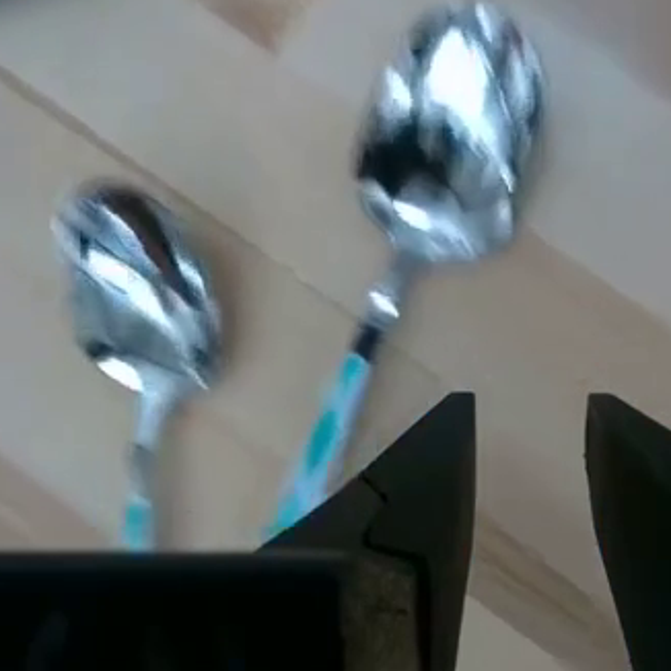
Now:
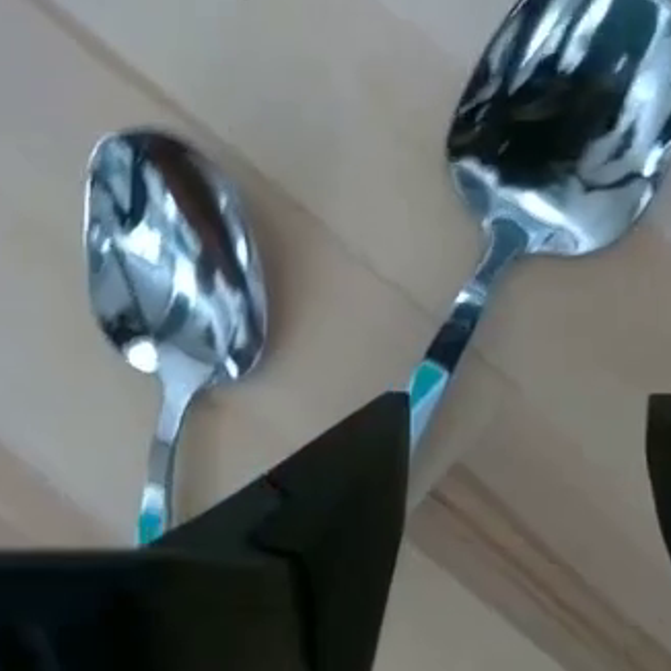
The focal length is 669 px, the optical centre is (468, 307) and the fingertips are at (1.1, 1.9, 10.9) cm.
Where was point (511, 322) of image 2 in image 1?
[423, 319]
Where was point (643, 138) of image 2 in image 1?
[500, 165]
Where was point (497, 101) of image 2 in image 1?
[387, 141]
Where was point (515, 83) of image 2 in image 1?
[398, 125]
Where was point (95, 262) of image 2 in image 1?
[73, 295]
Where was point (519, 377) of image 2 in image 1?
[437, 367]
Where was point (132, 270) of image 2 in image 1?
[106, 300]
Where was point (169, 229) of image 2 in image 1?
[135, 264]
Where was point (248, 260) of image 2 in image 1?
[203, 285]
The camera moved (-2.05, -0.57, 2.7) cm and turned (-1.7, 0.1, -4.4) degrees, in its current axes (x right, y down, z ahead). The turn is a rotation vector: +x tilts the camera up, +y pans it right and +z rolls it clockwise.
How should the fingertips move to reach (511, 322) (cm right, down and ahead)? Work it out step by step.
Same point in image 1: (423, 319)
Lens distortion: small
Without the rotation = (423, 319) rotated by (1.7, -0.1, 4.4) degrees = (422, 296)
Shift in x = 422 - 511 = -89 px
Pixels from centre = 422 - 468 = -46 px
Depth = (focal length × move right - pixels from centre × move ahead) / shift = (669 × (-2.05) - (-46) × 2.7) / (-89) = (-1371.45 - (-124.2)) / (-89) = -1247.25 / (-89) = 14.0 cm
Right of the camera = (x - centre x) × depth / focal length = (511 - 468) × 14.0 / 669 = 0.9 cm
Down from the camera = (y - centre y) × depth / focal length = (322 - 307) × 14.0 / 669 = 0.3 cm
Offset = (right, down, depth) - fingertips = (0.9, 0.3, 14.0) - (1.1, 1.9, 10.9) = (-0.2, -1.6, 3.1) cm
If I closed now, would that point be between the fingertips? no
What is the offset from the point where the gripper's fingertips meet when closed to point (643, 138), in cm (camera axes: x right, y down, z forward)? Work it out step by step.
Same point in image 1: (500, 165)
Lens distortion: small
Without the rotation = (500, 165) rotated by (1.7, -0.1, 4.4) degrees = (511, 147)
Shift in x = 511 - 643 = -132 px
Pixels from centre = 511 - 468 = 43 px
Depth = (focal length × move right - pixels from centre × move ahead) / shift = (669 × (-2.05) - 43 × 2.7) / (-132) = (-1371.45 - 116.1) / (-132) = -1487.55 / (-132) = 11.3 cm
Right of the camera = (x - centre x) × depth / focal length = (643 - 468) × 11.3 / 669 = 3.0 cm
Down from the camera = (y - centre y) × depth / focal length = (138 - 307) × 11.3 / 669 = -2.9 cm
Offset = (right, down, depth) - fingertips = (3.0, -2.9, 11.3) - (1.1, 1.9, 10.9) = (1.9, -4.8, 0.4) cm
If I closed now, would that point be between the fingertips? no
